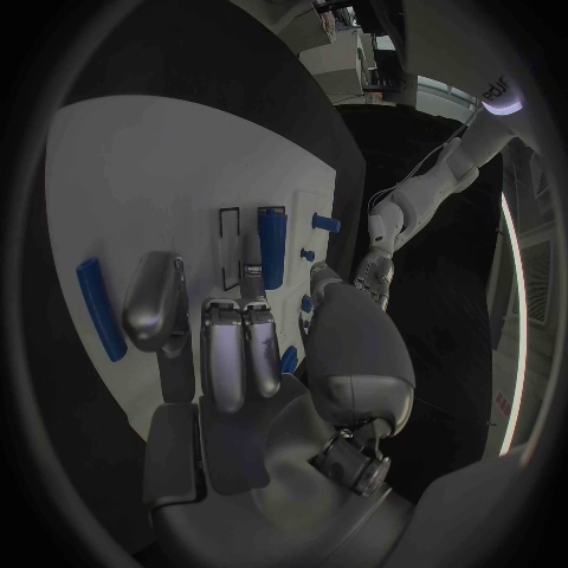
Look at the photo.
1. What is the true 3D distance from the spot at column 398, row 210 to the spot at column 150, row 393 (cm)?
Around 51.8 centimeters
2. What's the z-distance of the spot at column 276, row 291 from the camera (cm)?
Around 22.0 centimeters
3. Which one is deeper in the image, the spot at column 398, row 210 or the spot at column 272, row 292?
The spot at column 398, row 210
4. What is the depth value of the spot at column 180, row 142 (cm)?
Around 8.1 centimeters
